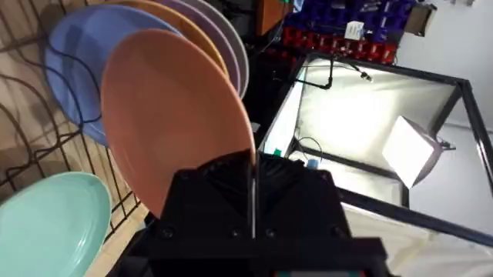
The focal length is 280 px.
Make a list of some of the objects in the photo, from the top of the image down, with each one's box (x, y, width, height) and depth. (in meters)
- black wire dish rack: [0, 0, 140, 242]; 0.297 m
- yellow plate: [106, 0, 123, 77]; 0.265 m
- purple plate: [158, 0, 84, 96]; 0.291 m
- cardboard box: [404, 4, 34, 33]; 3.353 m
- blue plate: [45, 5, 136, 141]; 0.265 m
- white softbox light: [382, 116, 59, 73]; 2.320 m
- mint green plate: [0, 172, 111, 105]; 0.328 m

